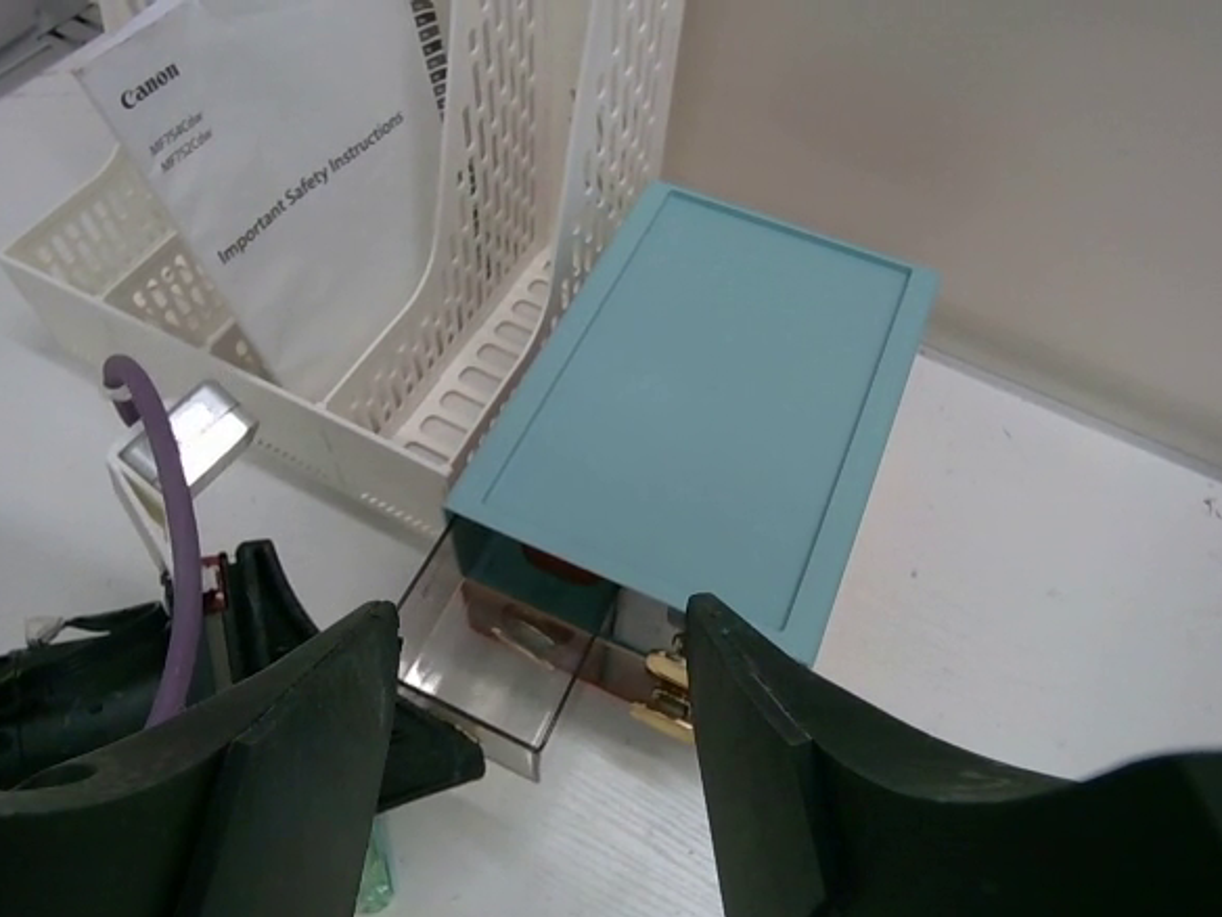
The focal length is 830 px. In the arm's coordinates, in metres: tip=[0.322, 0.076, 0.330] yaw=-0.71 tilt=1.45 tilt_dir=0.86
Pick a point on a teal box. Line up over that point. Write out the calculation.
Teal box: at (689, 440)
Where the gripper would land: (538, 889)
Offset right in the picture ≈ 0.063 m
Offset up in the picture ≈ 0.160 m
Picture right, in the arm's axes = (cos(yaw), sin(yaw)) = (cos(-0.71), sin(-0.71)) = (0.758, -0.652)
Picture up, in the arm's axes = (-sin(yaw), cos(yaw)) = (0.652, 0.758)
Move = offset right × picture right + offset up × picture up = 0.063 × (0.758, -0.652) + 0.160 × (0.652, 0.758) = (0.152, 0.080) m
Goal = tip + move = (0.322, 0.076) + (0.152, 0.080) = (0.474, 0.156) m
Distance to move = √(0.152² + 0.080²) = 0.172 m
Lined up to begin with (within 0.02 m)? 0.172 ≥ 0.02, so no
